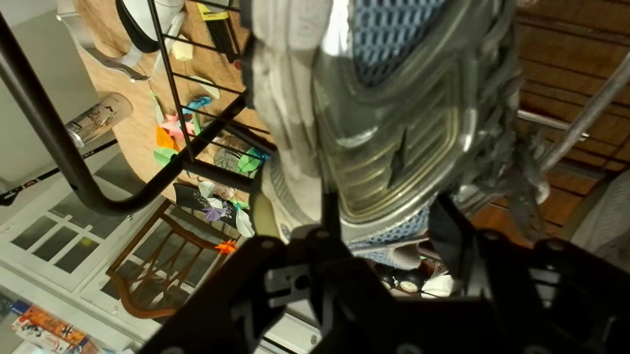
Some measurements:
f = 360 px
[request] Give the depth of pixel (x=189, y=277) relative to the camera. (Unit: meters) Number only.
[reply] 1.784
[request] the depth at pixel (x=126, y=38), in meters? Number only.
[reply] 0.713
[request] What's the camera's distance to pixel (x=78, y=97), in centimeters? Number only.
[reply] 185.4
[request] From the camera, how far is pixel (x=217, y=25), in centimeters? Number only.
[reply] 59.0
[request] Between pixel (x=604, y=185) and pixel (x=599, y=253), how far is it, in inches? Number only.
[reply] 1.6
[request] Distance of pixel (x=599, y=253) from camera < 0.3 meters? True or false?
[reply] True
